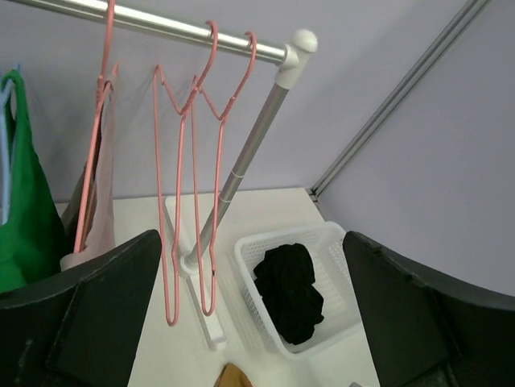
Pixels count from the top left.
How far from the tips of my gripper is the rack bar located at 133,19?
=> My estimate: 216 millimetres.
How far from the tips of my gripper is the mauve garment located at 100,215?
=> My estimate: 249 millimetres.
